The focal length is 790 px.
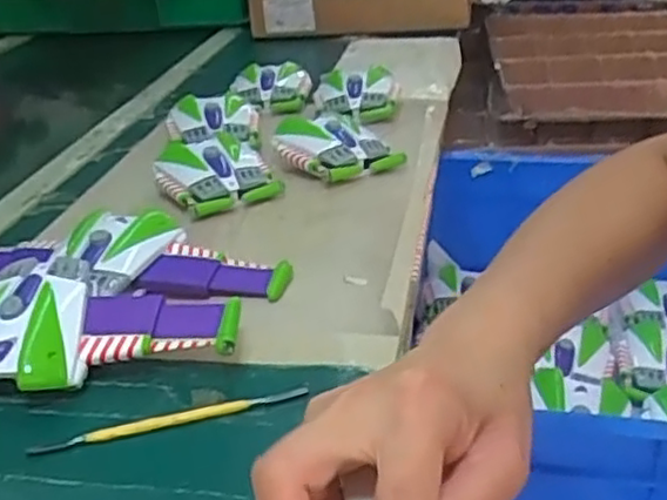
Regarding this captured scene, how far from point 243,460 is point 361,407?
0.716 ft

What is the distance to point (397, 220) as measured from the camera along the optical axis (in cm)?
69.1

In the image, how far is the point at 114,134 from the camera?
97.2 cm

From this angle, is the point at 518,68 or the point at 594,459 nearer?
the point at 594,459

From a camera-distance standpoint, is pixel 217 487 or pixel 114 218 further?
pixel 114 218

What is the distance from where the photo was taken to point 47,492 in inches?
17.09

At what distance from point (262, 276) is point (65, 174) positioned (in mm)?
370

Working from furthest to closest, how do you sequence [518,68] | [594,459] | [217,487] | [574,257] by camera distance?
[518,68], [594,459], [217,487], [574,257]

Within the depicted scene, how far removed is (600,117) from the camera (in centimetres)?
113.0

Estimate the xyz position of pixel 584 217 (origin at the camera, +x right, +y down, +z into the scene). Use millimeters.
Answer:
(121, -16, 381)

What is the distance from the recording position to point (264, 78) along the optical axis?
1.009 metres

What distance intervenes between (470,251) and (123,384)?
56.0 centimetres

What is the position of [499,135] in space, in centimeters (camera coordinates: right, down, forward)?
(25.4, -17.5, 120.4)

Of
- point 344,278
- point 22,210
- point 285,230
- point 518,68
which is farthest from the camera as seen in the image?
point 518,68

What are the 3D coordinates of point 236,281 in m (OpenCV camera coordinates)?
(-0.074, 0.024, 0.598)

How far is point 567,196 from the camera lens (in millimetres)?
409

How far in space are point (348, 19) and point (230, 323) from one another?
0.895 meters

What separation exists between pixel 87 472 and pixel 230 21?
113.7 centimetres

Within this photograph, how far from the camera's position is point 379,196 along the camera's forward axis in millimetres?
737

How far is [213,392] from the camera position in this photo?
501mm

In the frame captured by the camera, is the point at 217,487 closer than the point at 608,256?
No

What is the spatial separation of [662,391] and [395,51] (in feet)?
2.253

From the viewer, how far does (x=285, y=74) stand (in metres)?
1.012
